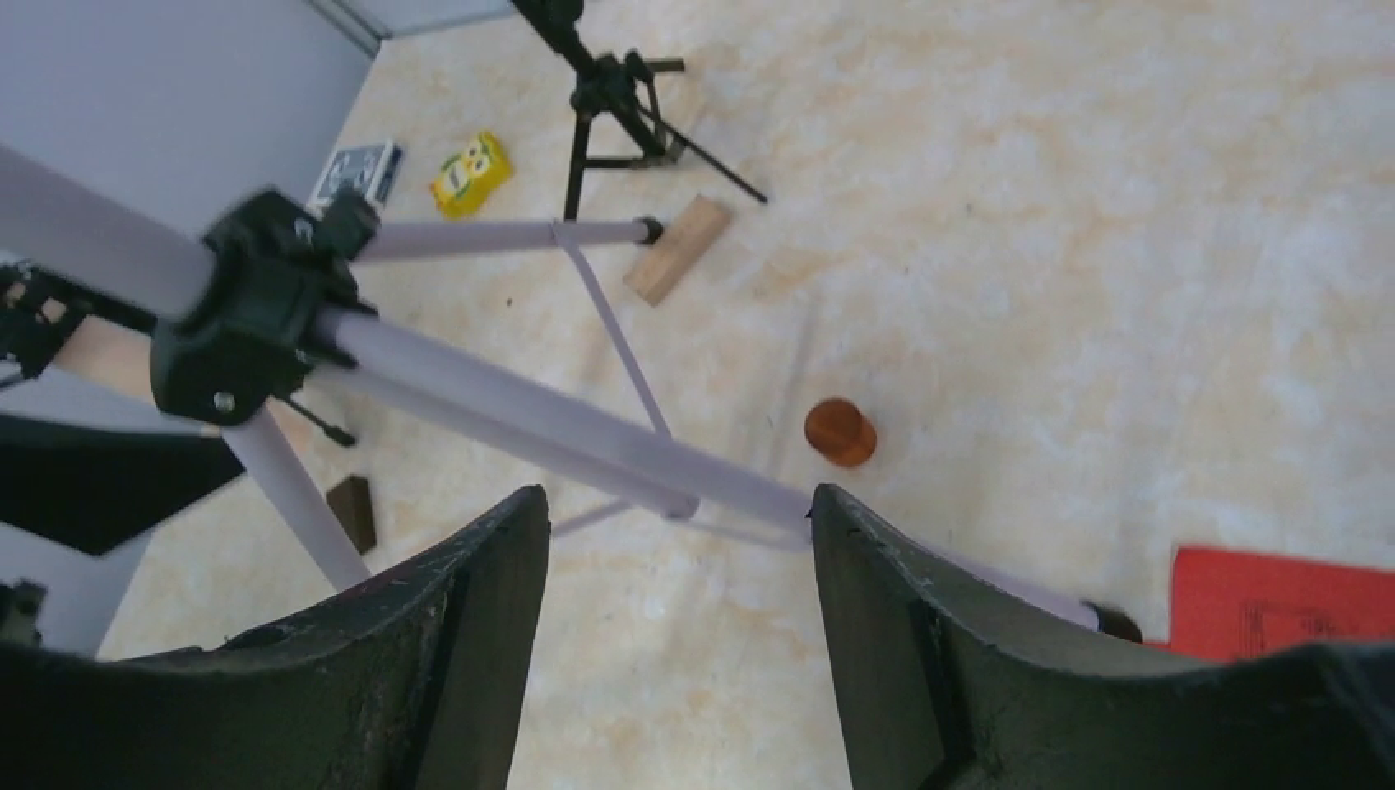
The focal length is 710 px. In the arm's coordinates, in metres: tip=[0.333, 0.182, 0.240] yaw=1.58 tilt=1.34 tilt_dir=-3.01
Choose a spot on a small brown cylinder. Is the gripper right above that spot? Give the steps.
Small brown cylinder: at (839, 435)
Where the gripper would land: (908, 629)
Gap right in the image ≈ -0.014 m
Gap up in the image ≈ 0.087 m
Image right, in the arm's axes = (cos(yaw), sin(yaw)) = (cos(1.58), sin(1.58)) = (-0.009, 1.000)
Image up, in the arm's axes = (-sin(yaw), cos(yaw)) = (-1.000, -0.009)
Move = gap right × image right + gap up × image up = -0.014 × (-0.009, 1.000) + 0.087 × (-1.000, -0.009) = (-0.087, -0.015) m
New position = tip + move = (0.333, 0.182) + (-0.087, -0.015) = (0.246, 0.167) m
Distance to move = √((-0.087)² + (-0.015)²) = 0.088 m
Lined up (within 0.02 m)? 0.088 ≥ 0.02, so no
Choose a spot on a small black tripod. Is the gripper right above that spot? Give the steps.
Small black tripod: at (607, 78)
Where the gripper would land: (908, 629)
Gap right in the image ≈ -0.113 m
Gap up in the image ≈ 0.306 m
Image right, in the arm's axes = (cos(yaw), sin(yaw)) = (cos(1.58), sin(1.58)) = (-0.009, 1.000)
Image up, in the arm's axes = (-sin(yaw), cos(yaw)) = (-1.000, -0.009)
Move = gap right × image right + gap up × image up = -0.113 × (-0.009, 1.000) + 0.306 × (-1.000, -0.009) = (-0.305, -0.116) m
New position = tip + move = (0.333, 0.182) + (-0.305, -0.116) = (0.028, 0.066) m
Distance to move = √((-0.305)² + (-0.116)²) = 0.326 m
Lined up (within 0.02 m)? 0.326 ≥ 0.02, so no
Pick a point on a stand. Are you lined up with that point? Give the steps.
Stand: at (268, 321)
Where the gripper would land: (908, 629)
Gap right in the image ≈ -0.092 m
Gap up in the image ≈ 0.046 m
Image right, in the arm's axes = (cos(yaw), sin(yaw)) = (cos(1.58), sin(1.58)) = (-0.009, 1.000)
Image up, in the arm's axes = (-sin(yaw), cos(yaw)) = (-1.000, -0.009)
Move = gap right × image right + gap up × image up = -0.092 × (-0.009, 1.000) + 0.046 × (-1.000, -0.009) = (-0.045, -0.092) m
New position = tip + move = (0.333, 0.182) + (-0.045, -0.092) = (0.288, 0.090) m
Distance to move = √((-0.045)² + (-0.092)²) = 0.102 m
Lined up (within 0.02 m)? 0.102 ≥ 0.02, so no
